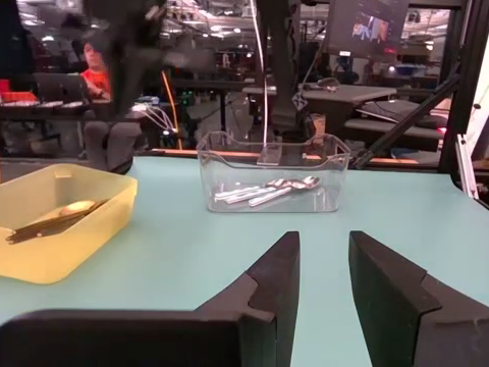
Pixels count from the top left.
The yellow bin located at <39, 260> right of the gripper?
no
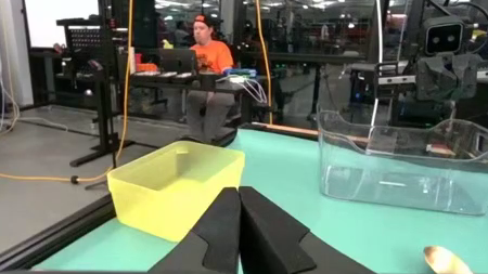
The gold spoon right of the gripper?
yes
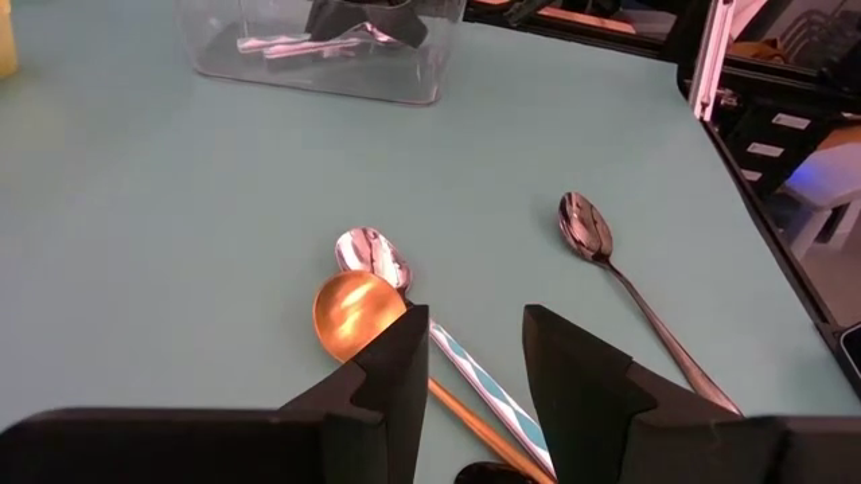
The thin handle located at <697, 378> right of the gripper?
yes
